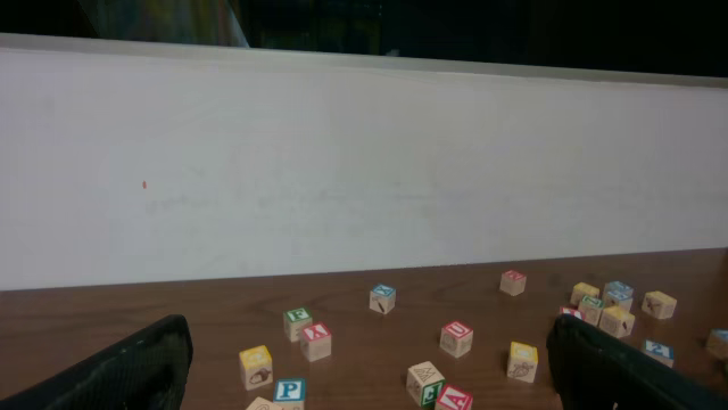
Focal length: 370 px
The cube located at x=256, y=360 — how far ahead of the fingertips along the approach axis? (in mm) 221
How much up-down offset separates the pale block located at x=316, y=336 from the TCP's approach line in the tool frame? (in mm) down 273
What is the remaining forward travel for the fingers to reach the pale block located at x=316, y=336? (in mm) 267
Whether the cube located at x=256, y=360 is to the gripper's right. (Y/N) N
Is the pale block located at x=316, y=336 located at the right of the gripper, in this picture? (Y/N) N
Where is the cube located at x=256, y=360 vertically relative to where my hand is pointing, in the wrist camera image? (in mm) down 264
